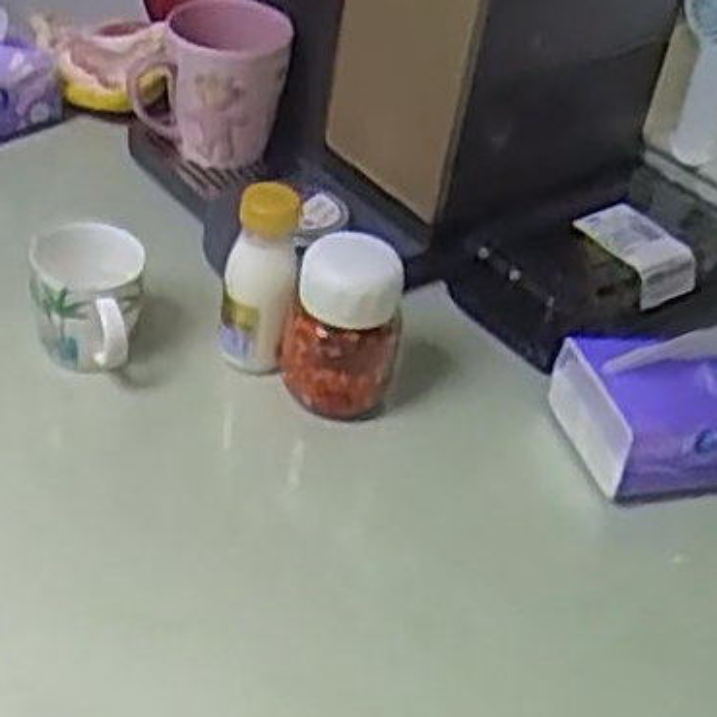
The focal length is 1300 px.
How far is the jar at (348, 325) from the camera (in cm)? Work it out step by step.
Opposite edges: (361, 232), (327, 418)
Physical size ≈ 12.9 cm
Size in pixels = √((361 − 327)² + (418 − 232)²) = 189 px
Depth = focal length × physical size / size in pixels = 1300 × 12.9 / 189 = 88.7 cm
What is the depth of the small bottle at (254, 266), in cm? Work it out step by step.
Opposite edges: (267, 180), (251, 373)
Physical size ≈ 13.4 cm
Size in pixels = √((267 − 251)² + (373 − 180)²) = 194 px
Depth = focal length × physical size / size in pixels = 1300 × 13.4 / 194 = 89.8 cm
